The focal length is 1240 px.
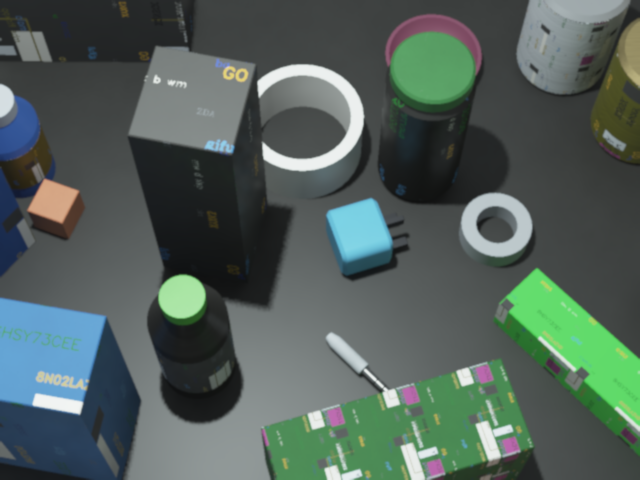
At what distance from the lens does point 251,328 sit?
939 mm

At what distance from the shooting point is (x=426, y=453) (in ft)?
2.65

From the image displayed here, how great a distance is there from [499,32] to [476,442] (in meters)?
0.40

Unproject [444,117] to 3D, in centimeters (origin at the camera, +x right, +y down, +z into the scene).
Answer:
(8.7, -8.5, 86.5)

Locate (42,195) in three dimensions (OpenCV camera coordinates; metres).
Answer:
(-0.213, -0.034, 0.953)

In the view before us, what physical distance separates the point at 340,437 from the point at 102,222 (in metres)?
0.28

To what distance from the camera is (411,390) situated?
82.7cm

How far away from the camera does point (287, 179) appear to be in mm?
959

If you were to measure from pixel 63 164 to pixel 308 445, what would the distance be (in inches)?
13.22

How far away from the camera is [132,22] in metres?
0.99

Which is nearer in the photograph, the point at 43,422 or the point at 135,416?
the point at 43,422

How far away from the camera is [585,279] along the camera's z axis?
95.7cm

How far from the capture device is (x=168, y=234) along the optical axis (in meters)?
0.90

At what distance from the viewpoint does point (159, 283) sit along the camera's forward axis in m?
0.95

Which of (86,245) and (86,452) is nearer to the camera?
(86,452)

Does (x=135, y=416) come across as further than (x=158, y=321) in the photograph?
Yes

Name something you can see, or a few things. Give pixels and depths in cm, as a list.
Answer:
- jar [425, 115]: 86.4 cm

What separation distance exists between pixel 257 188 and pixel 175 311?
14.2 centimetres
